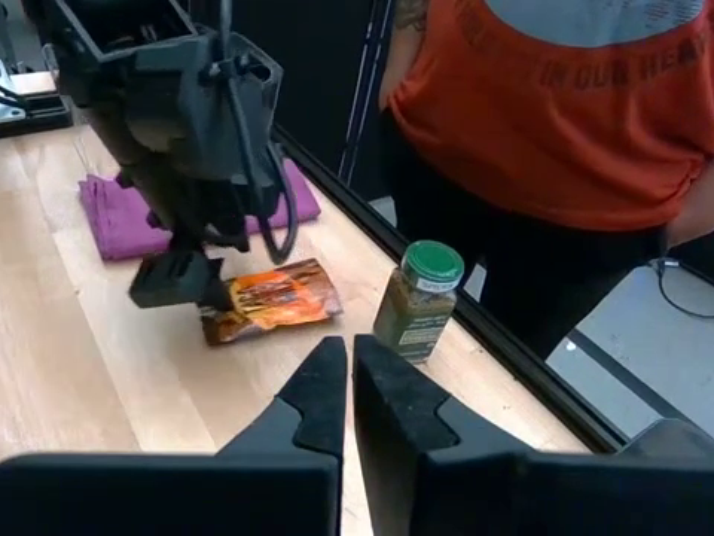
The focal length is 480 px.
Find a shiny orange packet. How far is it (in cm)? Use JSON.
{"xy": [286, 297], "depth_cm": 43.4}
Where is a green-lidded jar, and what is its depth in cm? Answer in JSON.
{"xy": [418, 302], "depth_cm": 36.1}
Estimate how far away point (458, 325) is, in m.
0.458
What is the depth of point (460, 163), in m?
0.618
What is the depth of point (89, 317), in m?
0.414
